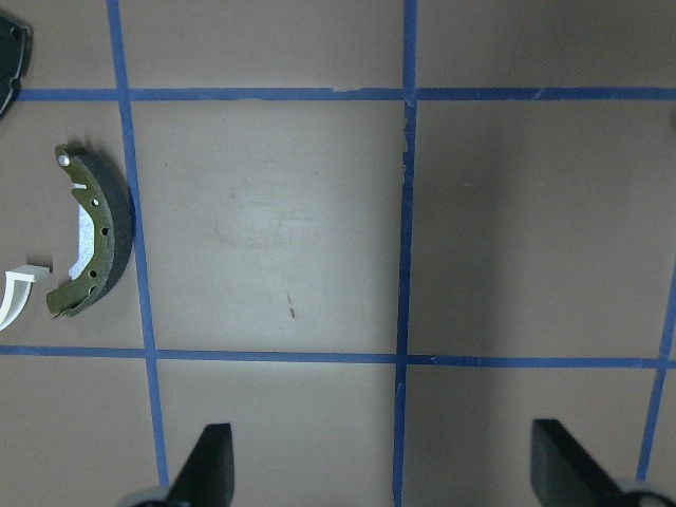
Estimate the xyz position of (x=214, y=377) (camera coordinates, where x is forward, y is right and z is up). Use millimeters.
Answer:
(476, -122, -119)

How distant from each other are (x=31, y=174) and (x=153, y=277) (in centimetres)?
13.8

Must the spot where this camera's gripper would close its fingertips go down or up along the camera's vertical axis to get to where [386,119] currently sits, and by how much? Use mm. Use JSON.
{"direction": "up", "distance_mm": 170}

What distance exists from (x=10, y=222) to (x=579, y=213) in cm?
50.6

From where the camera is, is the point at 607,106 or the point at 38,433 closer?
the point at 607,106

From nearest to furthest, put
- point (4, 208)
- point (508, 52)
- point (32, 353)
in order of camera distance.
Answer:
point (508, 52) → point (4, 208) → point (32, 353)

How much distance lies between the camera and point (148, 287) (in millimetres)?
455

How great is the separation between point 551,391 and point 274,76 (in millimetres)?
381

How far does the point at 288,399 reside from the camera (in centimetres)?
47.9

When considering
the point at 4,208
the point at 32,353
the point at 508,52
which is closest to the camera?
the point at 508,52

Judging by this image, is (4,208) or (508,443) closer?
(4,208)

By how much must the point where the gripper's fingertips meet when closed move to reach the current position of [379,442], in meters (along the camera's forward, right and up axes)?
(0.326, 0.026, -0.128)

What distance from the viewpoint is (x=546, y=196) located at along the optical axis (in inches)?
16.45

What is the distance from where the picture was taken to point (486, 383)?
1.526ft

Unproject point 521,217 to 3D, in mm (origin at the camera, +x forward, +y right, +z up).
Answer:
(423, 156, 33)

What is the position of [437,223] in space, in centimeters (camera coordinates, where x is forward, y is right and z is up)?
(42.8, 8.5, 2.8)

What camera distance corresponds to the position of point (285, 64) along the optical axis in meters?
0.399

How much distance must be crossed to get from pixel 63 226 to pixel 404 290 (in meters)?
0.314

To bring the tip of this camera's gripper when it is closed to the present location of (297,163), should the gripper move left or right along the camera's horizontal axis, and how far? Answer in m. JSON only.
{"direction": "left", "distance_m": 0.050}

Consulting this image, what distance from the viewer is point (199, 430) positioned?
1.615 ft

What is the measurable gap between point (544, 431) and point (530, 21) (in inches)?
13.87

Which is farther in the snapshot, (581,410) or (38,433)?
(38,433)

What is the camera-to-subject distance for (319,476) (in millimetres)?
500

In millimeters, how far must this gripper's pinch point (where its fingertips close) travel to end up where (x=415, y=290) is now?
291

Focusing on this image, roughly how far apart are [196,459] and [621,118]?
1.365 feet

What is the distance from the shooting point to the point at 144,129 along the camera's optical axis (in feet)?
1.371

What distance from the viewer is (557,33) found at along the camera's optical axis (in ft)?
1.262
